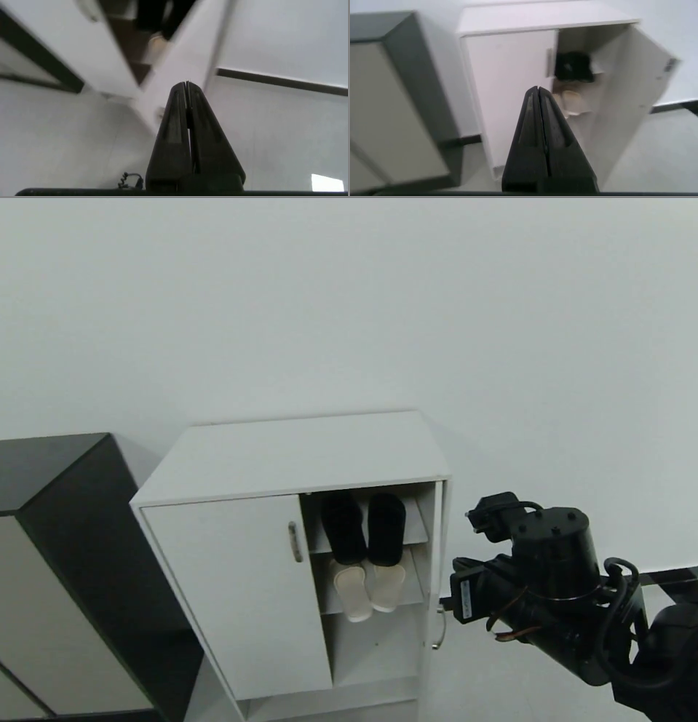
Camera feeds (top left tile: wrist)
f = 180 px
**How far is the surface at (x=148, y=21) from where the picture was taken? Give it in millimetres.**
455 millimetres

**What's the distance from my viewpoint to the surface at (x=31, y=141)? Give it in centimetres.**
95.8 centimetres

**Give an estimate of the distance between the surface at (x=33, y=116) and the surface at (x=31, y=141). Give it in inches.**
5.7 inches

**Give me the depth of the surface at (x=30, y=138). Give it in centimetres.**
96.5 centimetres

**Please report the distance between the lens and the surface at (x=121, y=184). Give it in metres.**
0.849 metres

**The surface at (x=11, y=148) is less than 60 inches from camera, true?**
yes

